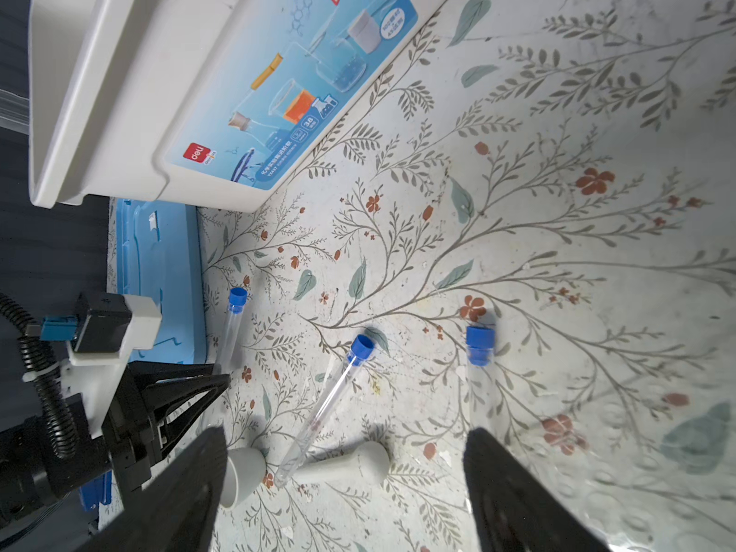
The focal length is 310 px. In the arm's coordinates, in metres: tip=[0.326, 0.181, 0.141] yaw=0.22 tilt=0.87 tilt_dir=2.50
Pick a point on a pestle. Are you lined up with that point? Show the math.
Pestle: at (363, 464)
Spot straight below the gripper: (466, 379)
Offset right in the image ≈ -0.066 m
Offset up in the image ≈ -0.056 m
Image right, in the arm's axes = (cos(yaw), sin(yaw)) = (cos(0.22), sin(0.22)) = (0.976, 0.218)
Image up, in the arm's axes = (-sin(yaw), cos(yaw)) = (-0.218, 0.976)
Move = offset right × image right + offset up × image up = -0.066 × (0.976, 0.218) + (-0.056) × (-0.218, 0.976) = (-0.052, -0.069) m
Goal = tip + move = (0.326, 0.181) + (-0.052, -0.069) = (0.274, 0.112) m
Distance to move = √((-0.052)² + (-0.069)²) = 0.086 m
Lined up (within 0.02 m)? 0.086 ≥ 0.02, so no
